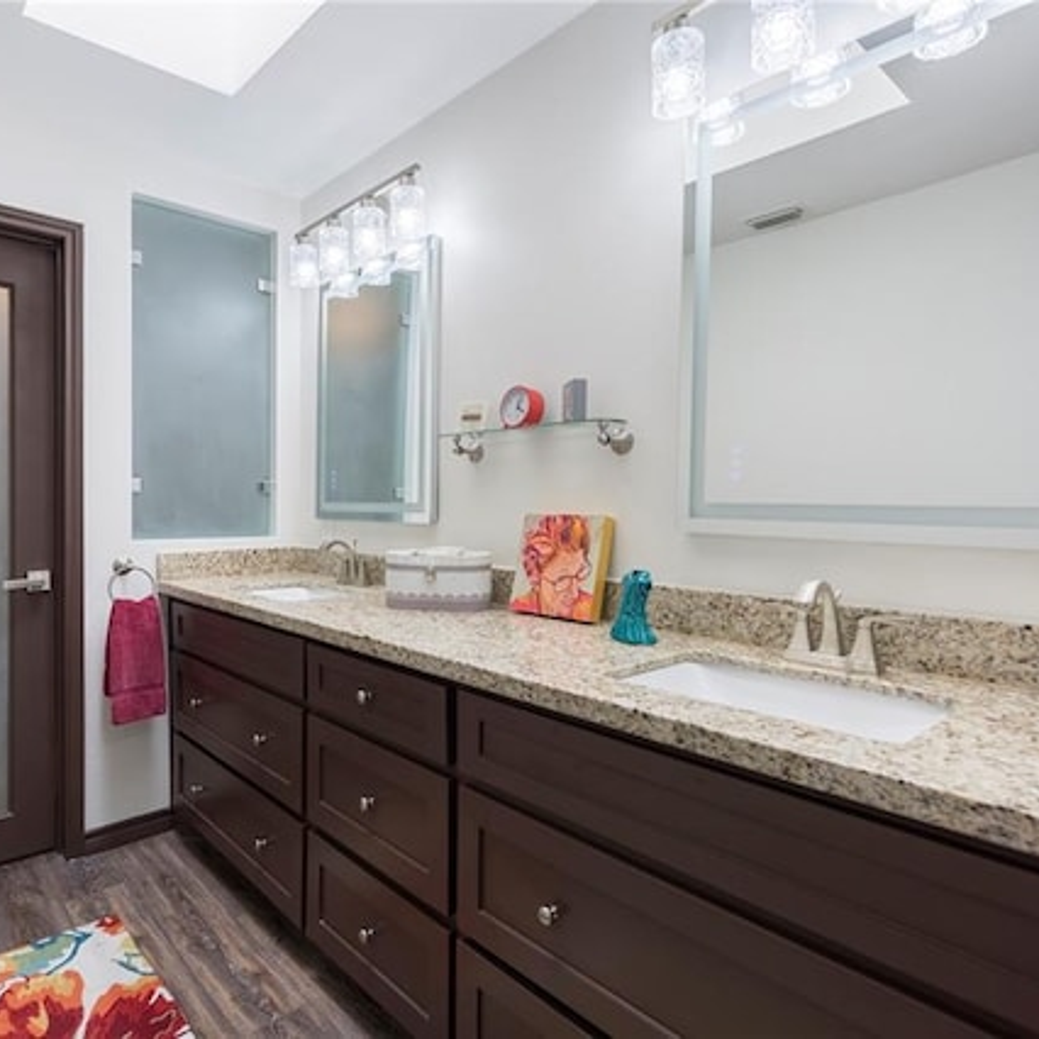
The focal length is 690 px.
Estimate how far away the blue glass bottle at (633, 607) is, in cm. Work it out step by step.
Edge pixels: (633, 569), (633, 646)
True size ≈ 16.3 cm
Apparent size = 646 - 569 = 77 px
Depth = focal length × true size / apparent size = 690 × 16.3 / 77 = 146.1 cm
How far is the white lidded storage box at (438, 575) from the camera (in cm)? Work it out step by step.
Edge pixels: (384, 578), (492, 578)
True size ≈ 29.3 cm
Apparent size = 492 - 384 = 108 px
Depth = focal length × true size / apparent size = 690 × 29.3 / 108 = 187.2 cm
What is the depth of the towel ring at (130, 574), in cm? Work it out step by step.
Edge pixels: (107, 584), (156, 584)
True size ≈ 17.4 cm
Apparent size = 156 - 107 = 49 px
Depth = focal length × true size / apparent size = 690 × 17.4 / 49 = 245.0 cm
